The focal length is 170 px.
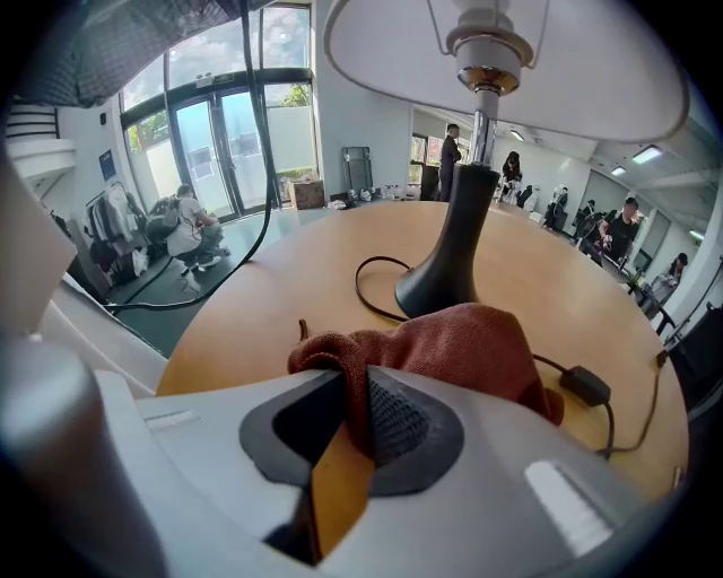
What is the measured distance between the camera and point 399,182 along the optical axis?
12.111 feet

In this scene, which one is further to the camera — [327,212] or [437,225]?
[327,212]

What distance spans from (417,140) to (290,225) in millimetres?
3805

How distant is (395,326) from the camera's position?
0.150m

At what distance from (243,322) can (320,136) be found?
142.11 inches

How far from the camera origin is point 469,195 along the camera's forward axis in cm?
10.8

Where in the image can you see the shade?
(565, 69)

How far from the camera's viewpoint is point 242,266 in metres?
0.237

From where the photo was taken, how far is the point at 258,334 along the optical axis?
0.475 feet

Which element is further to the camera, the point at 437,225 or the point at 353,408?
the point at 437,225

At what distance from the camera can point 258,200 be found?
9.395 feet

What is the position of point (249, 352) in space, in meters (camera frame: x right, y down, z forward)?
(-0.096, 0.061, 0.130)

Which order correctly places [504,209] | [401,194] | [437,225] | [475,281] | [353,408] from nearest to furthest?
[353,408]
[475,281]
[437,225]
[504,209]
[401,194]

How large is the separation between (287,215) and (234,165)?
4.625ft

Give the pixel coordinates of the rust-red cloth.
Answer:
[452,344]

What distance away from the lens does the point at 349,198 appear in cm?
329.5

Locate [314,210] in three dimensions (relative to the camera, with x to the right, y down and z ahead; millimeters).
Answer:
(-780, -1319, 2890)

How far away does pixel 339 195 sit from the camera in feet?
10.837

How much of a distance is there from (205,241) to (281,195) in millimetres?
2101
